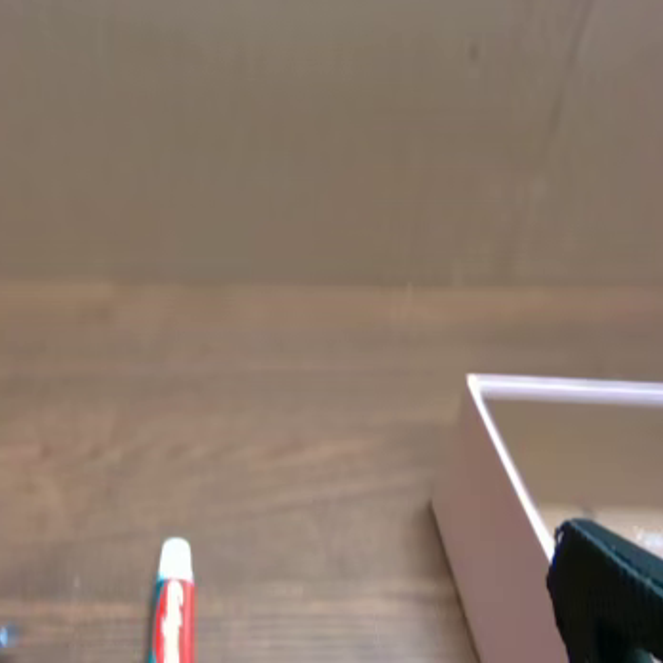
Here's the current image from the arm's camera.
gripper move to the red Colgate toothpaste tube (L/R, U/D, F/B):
left: 4 cm, down: 19 cm and forward: 15 cm
